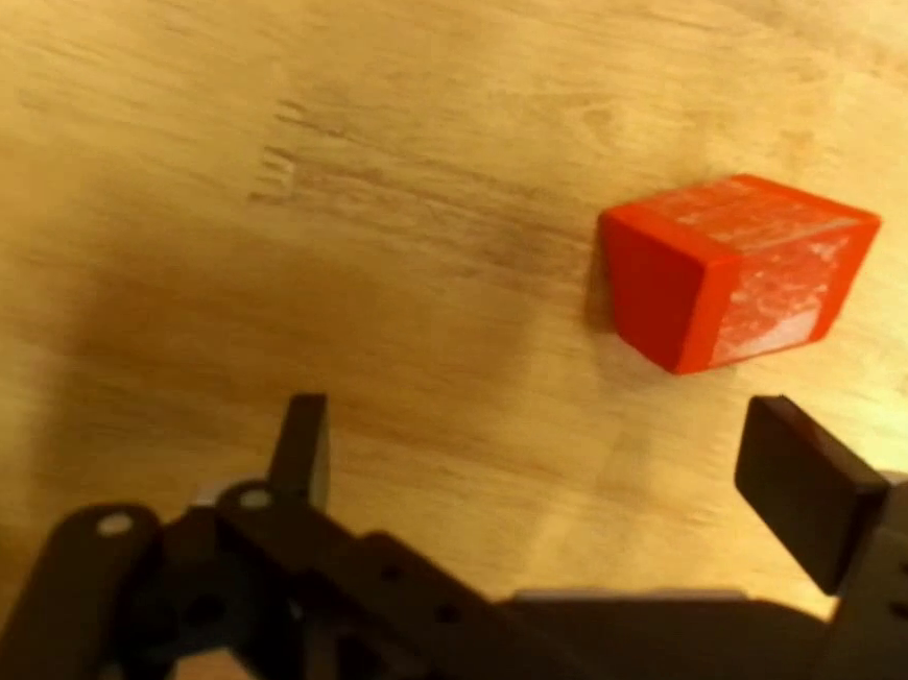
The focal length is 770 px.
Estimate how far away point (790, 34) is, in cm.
18.3
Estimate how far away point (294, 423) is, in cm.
13.9
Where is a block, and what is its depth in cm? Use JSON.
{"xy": [733, 274], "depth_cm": 14.9}
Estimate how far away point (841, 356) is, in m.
0.204
